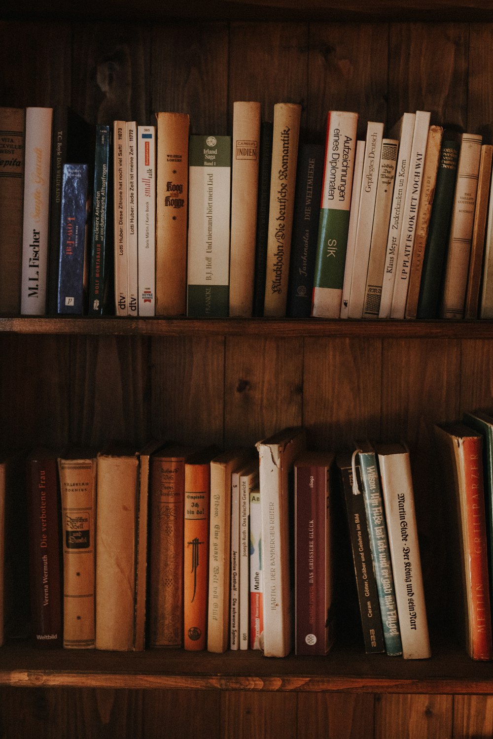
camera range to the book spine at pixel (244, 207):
35.0in
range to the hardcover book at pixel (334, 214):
34.8in
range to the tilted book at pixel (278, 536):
34.2in
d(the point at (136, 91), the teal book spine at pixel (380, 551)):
21.4in
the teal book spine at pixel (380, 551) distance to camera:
34.4in
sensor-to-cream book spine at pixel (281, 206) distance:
35.0in
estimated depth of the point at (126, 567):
35.2in
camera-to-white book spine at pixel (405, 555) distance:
34.3in
